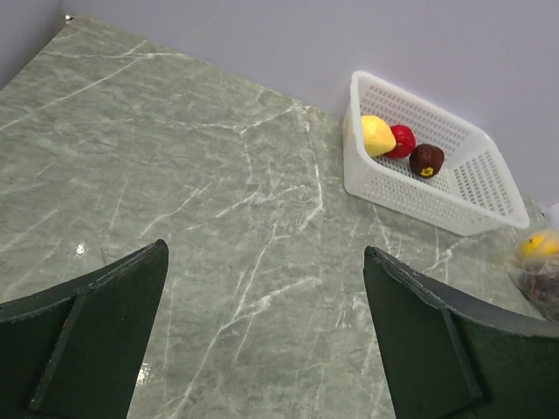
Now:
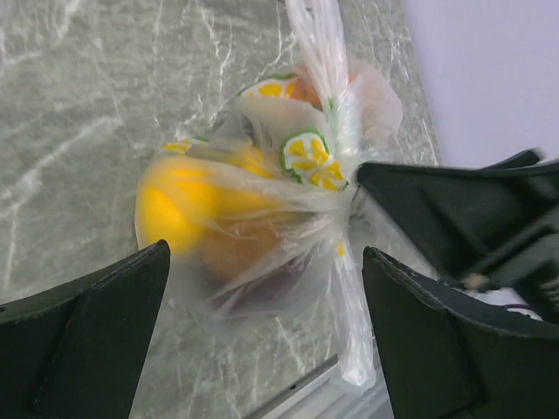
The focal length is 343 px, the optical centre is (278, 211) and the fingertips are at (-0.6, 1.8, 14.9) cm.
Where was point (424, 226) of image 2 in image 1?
out of view
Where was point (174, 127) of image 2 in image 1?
[353, 294]
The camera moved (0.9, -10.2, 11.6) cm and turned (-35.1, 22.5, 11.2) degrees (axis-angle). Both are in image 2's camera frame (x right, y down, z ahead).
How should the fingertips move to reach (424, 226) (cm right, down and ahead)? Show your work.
In image 1: out of view, so can't triangulate
Depth by eye ≈ 18.3 cm
Right of the camera = (x - centre x) * depth / focal length = (424 - 278) * 18.3 / 343 = 7.8 cm
Down from the camera = (y - centre y) * depth / focal length = (226 - 211) * 18.3 / 343 = 0.8 cm
Offset = (right, down, depth) - fingertips = (7.8, 0.8, 18.3) - (-0.6, 1.8, 14.9) = (8.4, -1.0, 3.4) cm
Would the fingertips close on that exact spot? no
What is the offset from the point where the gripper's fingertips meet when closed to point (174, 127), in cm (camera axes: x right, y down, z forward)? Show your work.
In image 1: (353, 294)
Lens distortion: small
Without the rotation = (353, 294) rotated by (35.1, -22.5, -11.2) degrees = (206, 71)
Parallax in y = 71 - 127 = -56 px
Pixels from centre = 71 - 211 = -140 px
Depth = (focal length * move down - pixels from centre * move ahead) / parallax = (343 * (-10.2) - (-140) * 11.6) / (-56) = (-3498.6 - (-1624)) / (-56) = -1874.6 / (-56) = 33.5 cm
Right of the camera = (x - centre x) * depth / focal length = (174 - 278) * 33.5 / 343 = -10.2 cm
Down from the camera = (y - centre y) * depth / focal length = (127 - 211) * 33.5 / 343 = -8.2 cm
Offset = (right, down, depth) - fingertips = (-10.2, -8.2, 33.5) - (-0.6, 1.8, 14.9) = (-9.6, -10.0, 18.6) cm
Would the fingertips close on that exact spot? no
